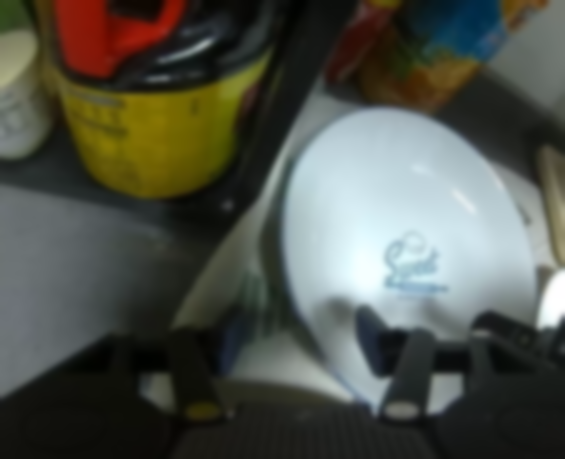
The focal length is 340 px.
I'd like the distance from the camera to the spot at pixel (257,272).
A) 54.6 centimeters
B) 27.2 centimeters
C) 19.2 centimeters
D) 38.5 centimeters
C) 19.2 centimeters
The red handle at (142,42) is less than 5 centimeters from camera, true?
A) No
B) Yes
A) No
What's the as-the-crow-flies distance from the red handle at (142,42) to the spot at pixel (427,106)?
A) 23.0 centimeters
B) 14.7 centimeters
A) 23.0 centimeters
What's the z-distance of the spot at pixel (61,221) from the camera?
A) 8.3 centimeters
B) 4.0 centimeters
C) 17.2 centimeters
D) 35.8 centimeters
C) 17.2 centimeters
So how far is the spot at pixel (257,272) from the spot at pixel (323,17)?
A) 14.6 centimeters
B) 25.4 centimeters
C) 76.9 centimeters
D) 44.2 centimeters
A) 14.6 centimeters
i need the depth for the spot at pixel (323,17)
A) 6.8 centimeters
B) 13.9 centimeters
A) 6.8 centimeters
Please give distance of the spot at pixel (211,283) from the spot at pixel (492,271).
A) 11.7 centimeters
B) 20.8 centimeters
B) 20.8 centimeters
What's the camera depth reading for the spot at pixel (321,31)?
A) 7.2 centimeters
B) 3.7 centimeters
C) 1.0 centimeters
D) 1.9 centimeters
A) 7.2 centimeters
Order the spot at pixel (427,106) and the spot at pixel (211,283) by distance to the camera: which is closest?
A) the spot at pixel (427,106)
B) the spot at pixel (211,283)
B) the spot at pixel (211,283)
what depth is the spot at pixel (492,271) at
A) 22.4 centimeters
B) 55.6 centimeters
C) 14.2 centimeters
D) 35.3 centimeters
A) 22.4 centimeters
